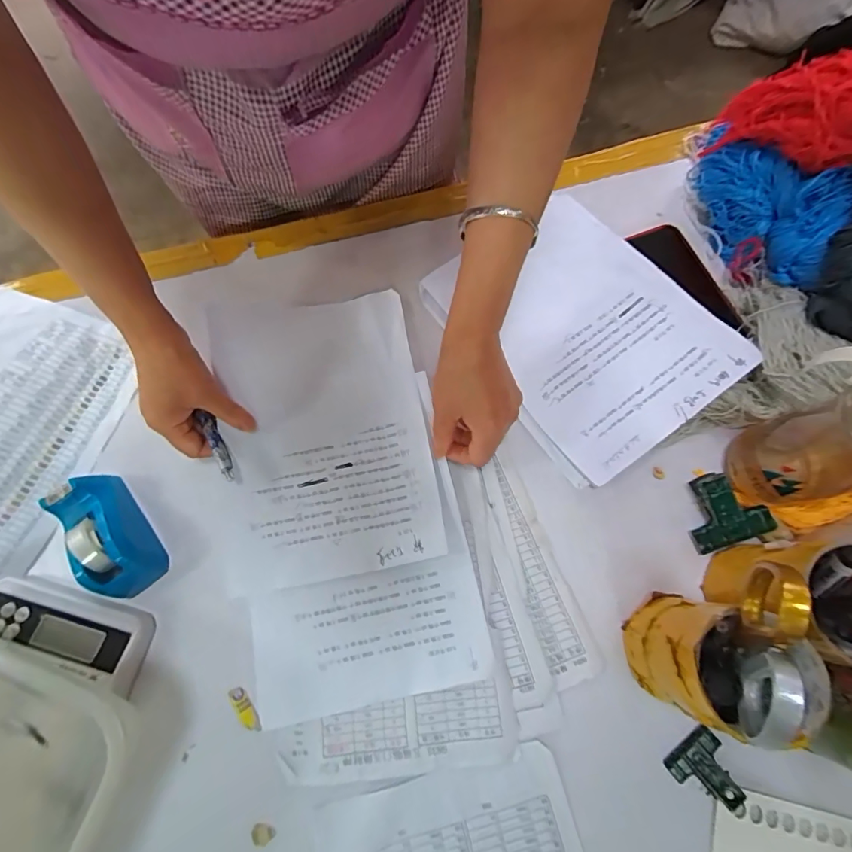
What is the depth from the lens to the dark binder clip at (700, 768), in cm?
36.3
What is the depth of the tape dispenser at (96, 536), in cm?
41.6
